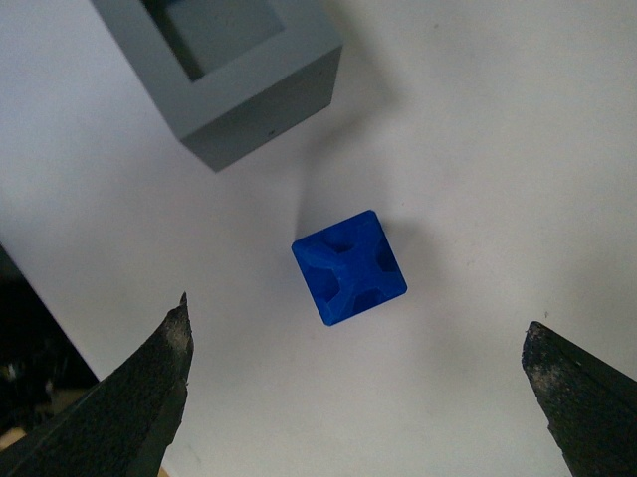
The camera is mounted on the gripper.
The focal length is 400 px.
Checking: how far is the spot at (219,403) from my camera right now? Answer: 249 mm
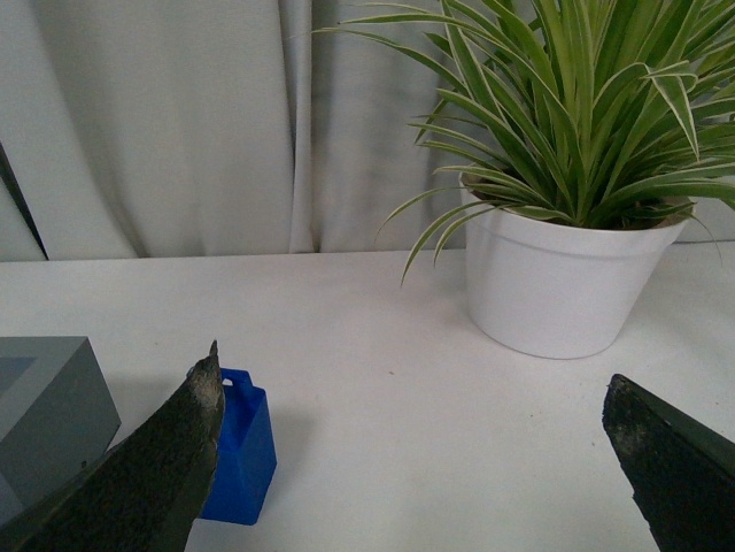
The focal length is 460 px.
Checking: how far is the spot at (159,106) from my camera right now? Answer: 442 mm
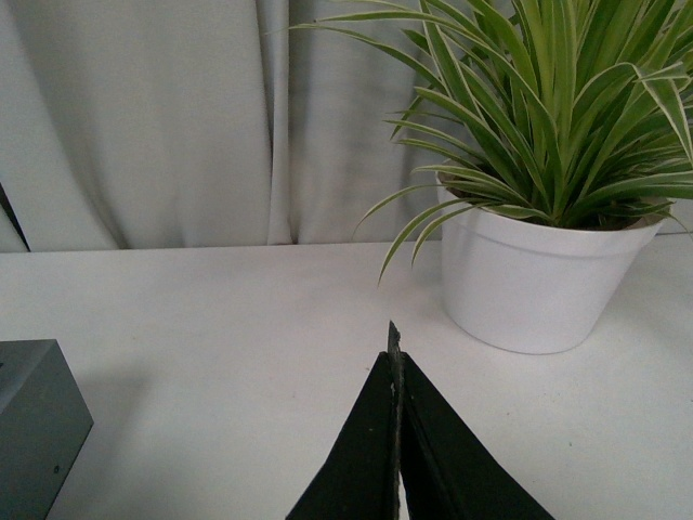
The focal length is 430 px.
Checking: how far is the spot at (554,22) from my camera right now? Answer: 248 mm
